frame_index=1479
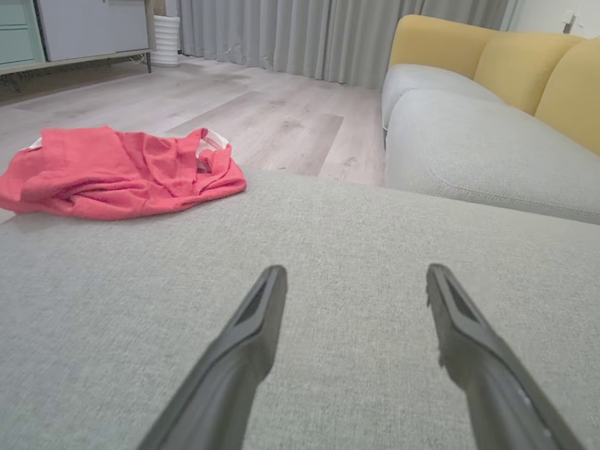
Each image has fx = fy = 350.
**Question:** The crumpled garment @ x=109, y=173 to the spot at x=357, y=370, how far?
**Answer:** 29.3 cm

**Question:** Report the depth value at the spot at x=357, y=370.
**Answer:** 20.3 cm

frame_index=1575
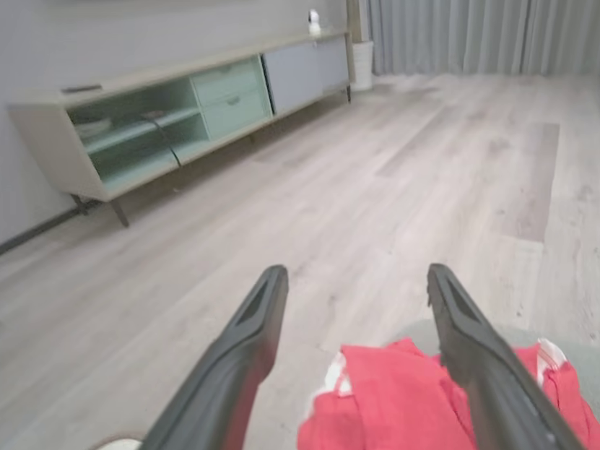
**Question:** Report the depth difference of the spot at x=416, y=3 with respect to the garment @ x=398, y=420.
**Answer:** 282.9 cm

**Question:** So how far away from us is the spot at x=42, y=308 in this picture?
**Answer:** 115.9 cm

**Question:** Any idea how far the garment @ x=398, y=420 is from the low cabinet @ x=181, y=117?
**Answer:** 161.1 cm

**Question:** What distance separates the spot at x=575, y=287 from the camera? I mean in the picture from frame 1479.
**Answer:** 27.3 cm

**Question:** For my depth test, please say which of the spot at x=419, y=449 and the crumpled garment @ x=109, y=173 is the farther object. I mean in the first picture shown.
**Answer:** the crumpled garment @ x=109, y=173

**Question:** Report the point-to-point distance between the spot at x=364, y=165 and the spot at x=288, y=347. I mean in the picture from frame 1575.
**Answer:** 107.4 cm

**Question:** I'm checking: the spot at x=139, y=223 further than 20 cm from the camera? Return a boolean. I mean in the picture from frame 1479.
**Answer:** true

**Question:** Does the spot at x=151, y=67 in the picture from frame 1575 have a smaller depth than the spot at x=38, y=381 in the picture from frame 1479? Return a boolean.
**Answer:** false

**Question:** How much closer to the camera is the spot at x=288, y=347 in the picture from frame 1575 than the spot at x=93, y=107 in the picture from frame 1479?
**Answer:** 104.8 cm

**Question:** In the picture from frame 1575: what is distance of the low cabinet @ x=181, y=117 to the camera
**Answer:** 163.2 cm

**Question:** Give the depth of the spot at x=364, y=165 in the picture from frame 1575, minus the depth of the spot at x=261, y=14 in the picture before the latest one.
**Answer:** -173.0 cm

